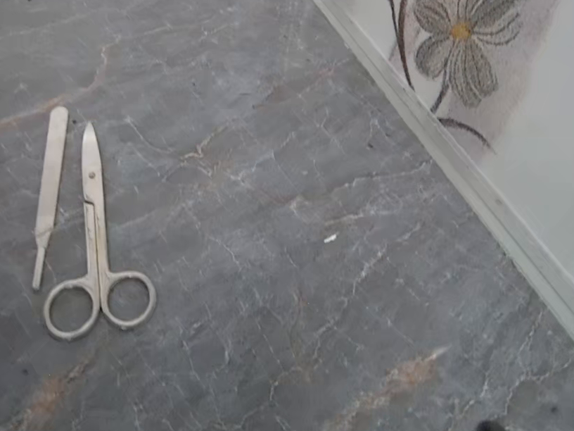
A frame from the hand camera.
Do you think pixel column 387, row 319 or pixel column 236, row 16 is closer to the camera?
pixel column 387, row 319
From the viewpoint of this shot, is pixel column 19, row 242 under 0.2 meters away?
no
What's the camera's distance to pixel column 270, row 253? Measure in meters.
0.284 meters
